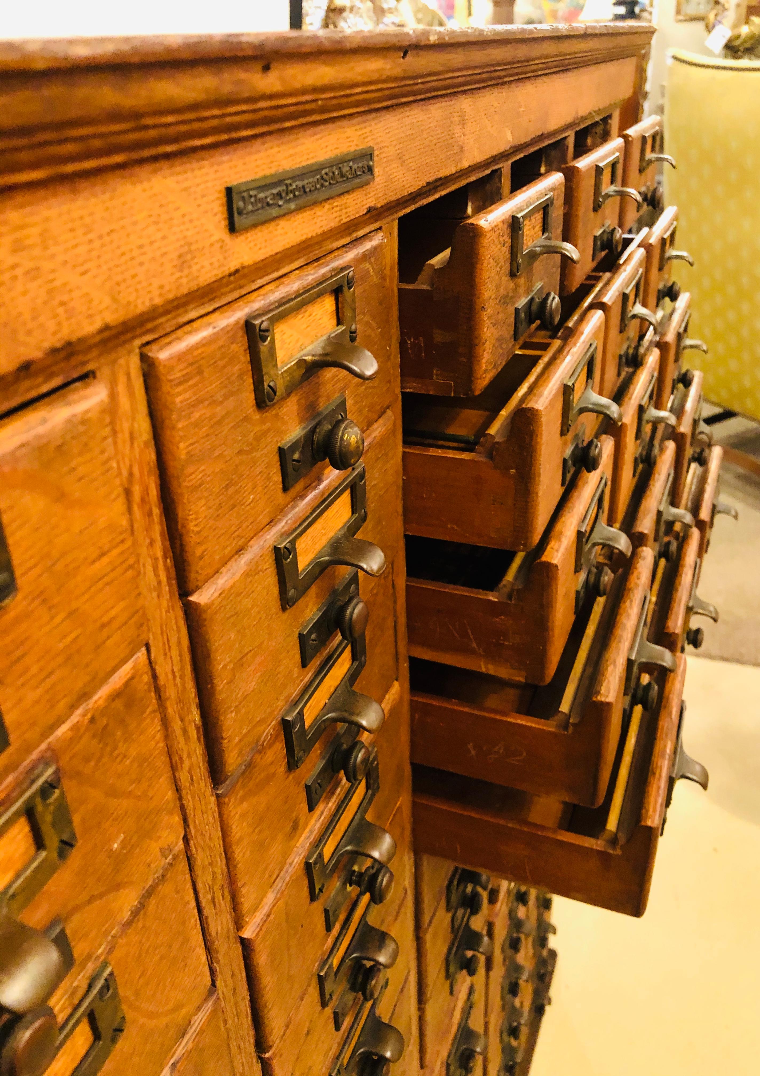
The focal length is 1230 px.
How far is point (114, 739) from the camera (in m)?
0.43
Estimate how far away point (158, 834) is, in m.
0.47
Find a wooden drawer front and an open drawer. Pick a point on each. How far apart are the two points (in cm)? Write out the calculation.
Wooden drawer front: at (269, 632), depth ≈ 52.0 cm
Open drawer: at (562, 830), depth ≈ 80.3 cm
Gap in the image plane ≈ 22.4 cm
Depth gap = 80.3 − 52.0 = 28.3 cm
Distance = √(gap in the image plane² + depth gap²) = √(22.4² + 28.3²) = 36.1 cm
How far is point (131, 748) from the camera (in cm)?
44.4
